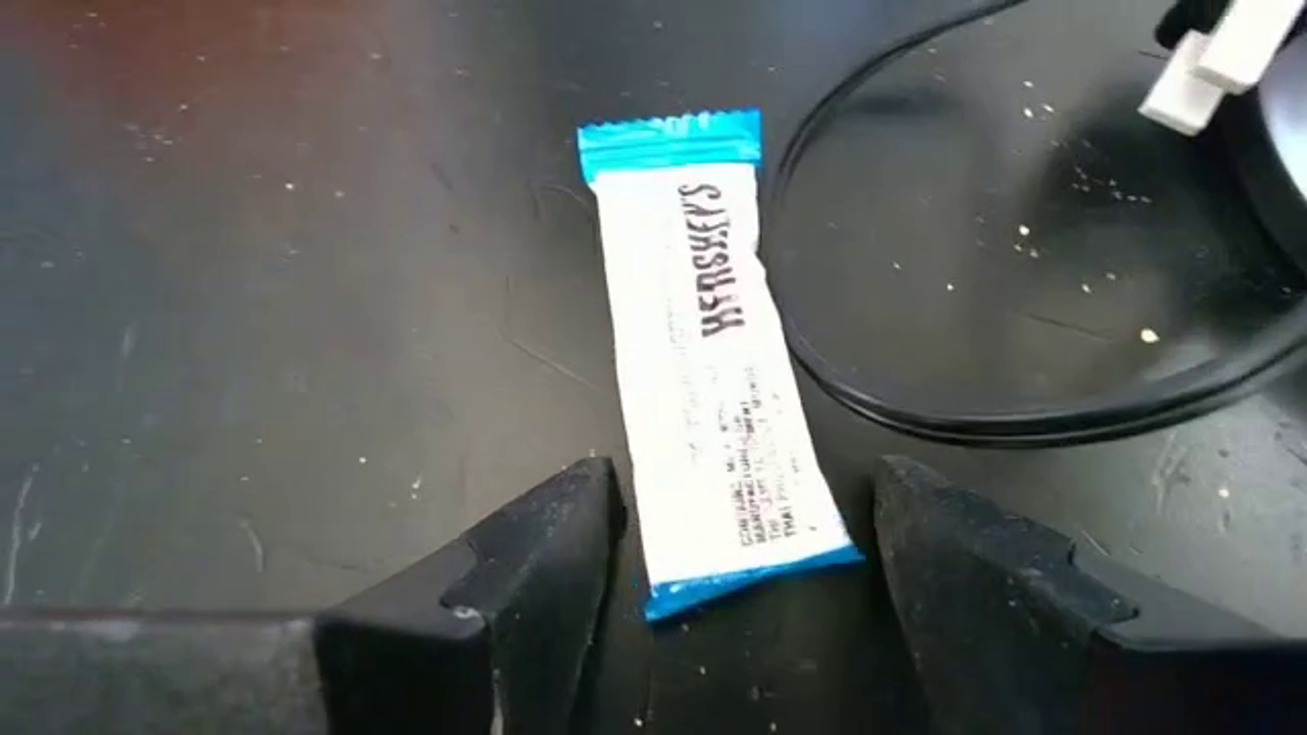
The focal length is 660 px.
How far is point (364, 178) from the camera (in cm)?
12.7
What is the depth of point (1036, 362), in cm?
11.8
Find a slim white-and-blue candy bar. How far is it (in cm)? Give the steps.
Location: (703, 368)
Edges: (685, 115), (752, 582)
Span in the image = √((752 − 685)² + (582 − 115)²) = 472 px
Actual span ≈ 7.9 cm
Depth = focal length × actual span ÷ span in the image = 660 × 7.9 ÷ 472 = 11.0 cm
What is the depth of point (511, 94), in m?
0.13
